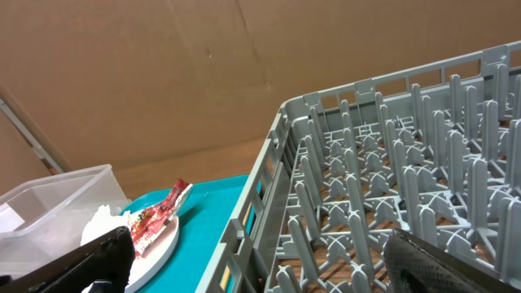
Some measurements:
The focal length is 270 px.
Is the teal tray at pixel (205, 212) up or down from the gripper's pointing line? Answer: down
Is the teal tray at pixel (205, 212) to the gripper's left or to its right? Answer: left
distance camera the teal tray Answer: 0.45m
